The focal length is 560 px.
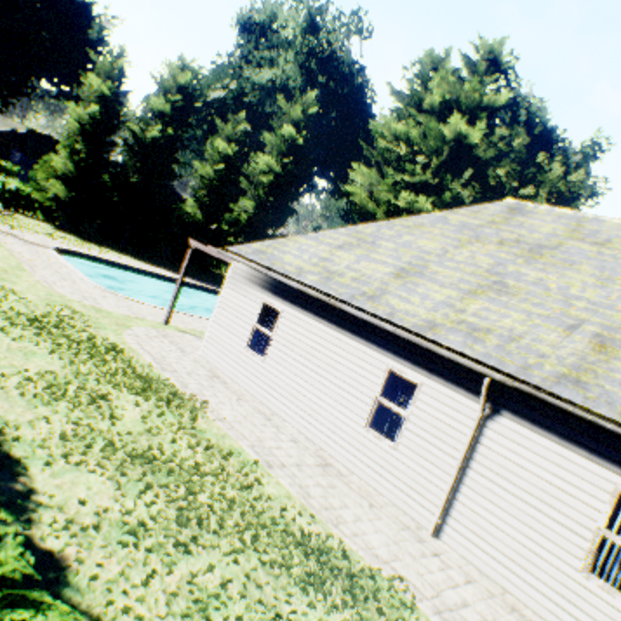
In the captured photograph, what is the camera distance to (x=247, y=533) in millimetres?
8277

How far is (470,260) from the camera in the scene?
45.5ft

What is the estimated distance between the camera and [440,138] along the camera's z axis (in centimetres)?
4210

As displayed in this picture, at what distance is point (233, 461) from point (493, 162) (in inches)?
2446

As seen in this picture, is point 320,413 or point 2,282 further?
point 2,282

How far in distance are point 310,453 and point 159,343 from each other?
22.7ft

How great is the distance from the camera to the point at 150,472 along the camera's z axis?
29.6 ft

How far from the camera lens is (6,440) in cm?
833

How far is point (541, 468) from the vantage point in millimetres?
9449

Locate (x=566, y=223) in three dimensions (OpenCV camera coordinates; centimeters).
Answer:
(680, -232, 1467)

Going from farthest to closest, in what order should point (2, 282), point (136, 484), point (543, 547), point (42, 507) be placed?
point (2, 282), point (543, 547), point (136, 484), point (42, 507)

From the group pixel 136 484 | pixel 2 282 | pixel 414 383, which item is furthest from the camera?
pixel 2 282

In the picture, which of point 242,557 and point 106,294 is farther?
point 106,294

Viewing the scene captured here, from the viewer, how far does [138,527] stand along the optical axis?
741 centimetres

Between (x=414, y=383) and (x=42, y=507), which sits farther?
(x=414, y=383)

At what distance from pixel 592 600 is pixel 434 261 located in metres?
8.12

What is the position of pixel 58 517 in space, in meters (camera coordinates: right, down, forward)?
(-3.15, 2.59, 7.01)

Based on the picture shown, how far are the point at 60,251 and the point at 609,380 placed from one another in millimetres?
26874

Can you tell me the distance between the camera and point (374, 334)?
41.7 ft

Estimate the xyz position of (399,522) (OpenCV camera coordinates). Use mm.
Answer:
(1713, 4068, 10633)

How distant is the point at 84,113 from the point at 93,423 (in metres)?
31.8

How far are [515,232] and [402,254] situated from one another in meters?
3.08

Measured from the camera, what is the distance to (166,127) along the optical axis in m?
38.6
